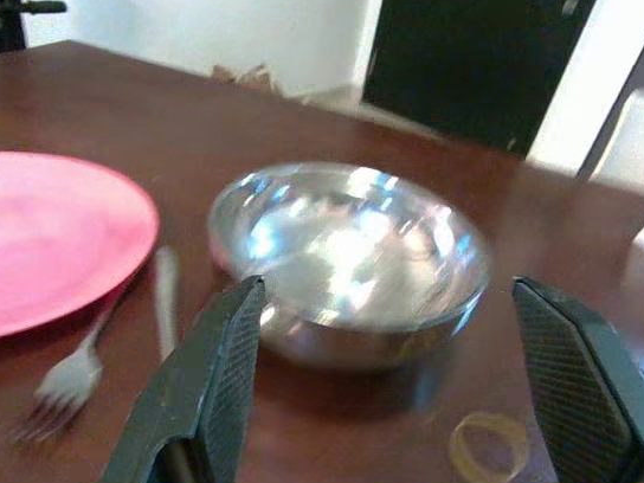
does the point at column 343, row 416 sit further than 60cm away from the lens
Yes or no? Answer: No
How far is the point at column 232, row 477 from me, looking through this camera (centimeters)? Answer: 7.7cm
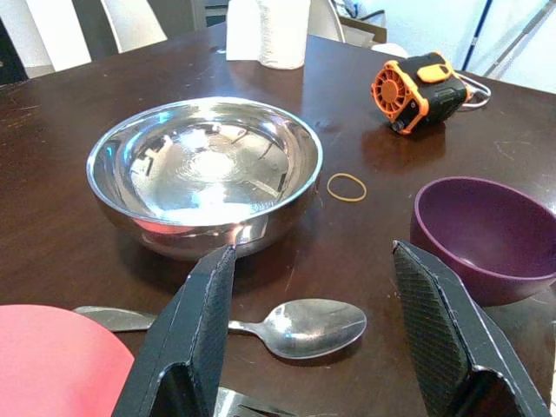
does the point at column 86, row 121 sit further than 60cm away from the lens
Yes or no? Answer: No
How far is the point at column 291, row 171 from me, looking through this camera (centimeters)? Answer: 29.3cm
